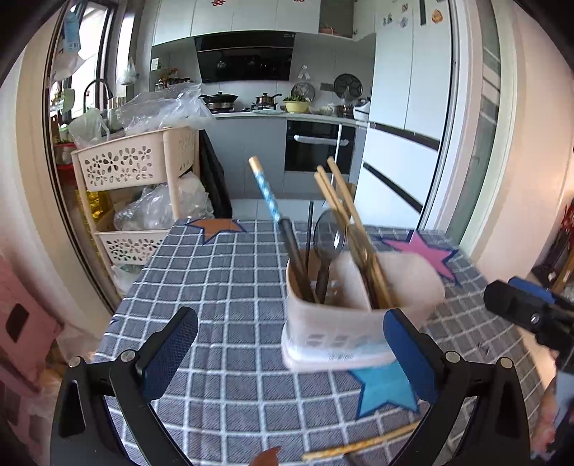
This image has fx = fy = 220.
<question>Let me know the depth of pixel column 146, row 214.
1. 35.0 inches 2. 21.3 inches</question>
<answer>2</answer>
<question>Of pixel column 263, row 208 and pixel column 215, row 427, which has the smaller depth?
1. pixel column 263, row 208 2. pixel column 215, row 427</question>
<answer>2</answer>
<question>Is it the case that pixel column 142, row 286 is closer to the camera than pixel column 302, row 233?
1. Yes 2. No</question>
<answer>1</answer>
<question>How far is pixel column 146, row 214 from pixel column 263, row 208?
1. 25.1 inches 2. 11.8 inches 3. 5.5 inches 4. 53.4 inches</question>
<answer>4</answer>
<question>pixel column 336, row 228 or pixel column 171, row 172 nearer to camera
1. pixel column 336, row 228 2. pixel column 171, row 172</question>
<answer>1</answer>
